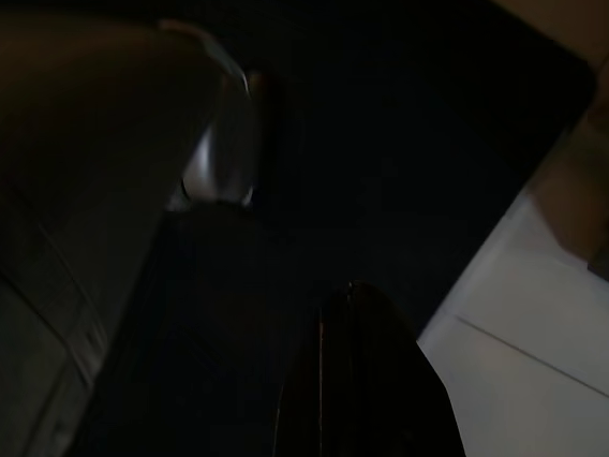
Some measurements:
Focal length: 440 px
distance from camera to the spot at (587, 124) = 22.7 inches
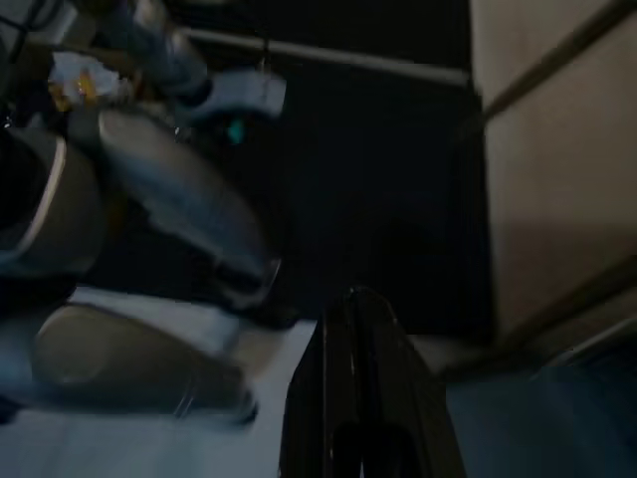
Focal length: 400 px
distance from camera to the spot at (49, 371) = 14.0 inches
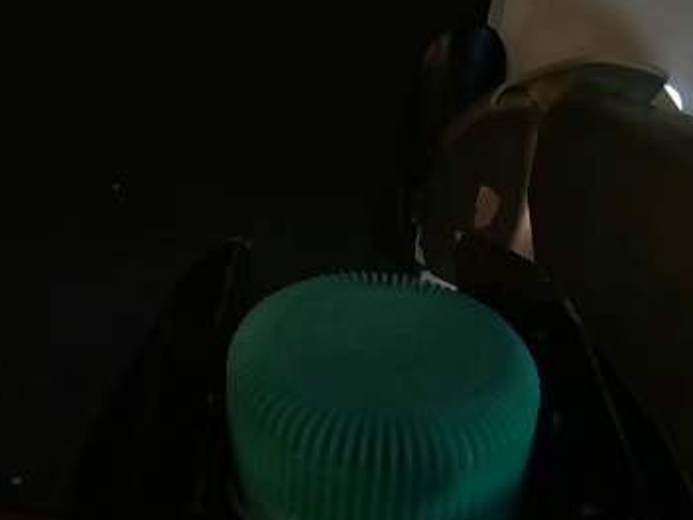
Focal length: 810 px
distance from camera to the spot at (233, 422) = 2.9 inches
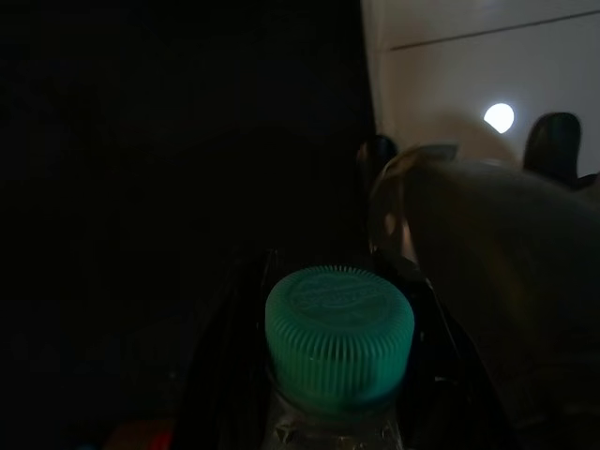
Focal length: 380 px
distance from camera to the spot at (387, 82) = 22.9 inches
